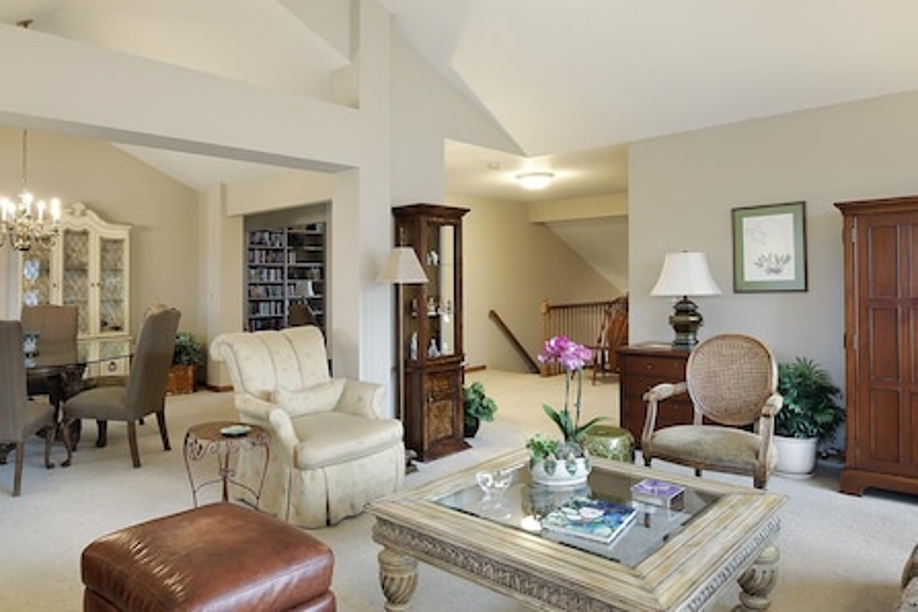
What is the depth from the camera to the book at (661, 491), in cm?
250.2
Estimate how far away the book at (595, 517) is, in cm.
220.7
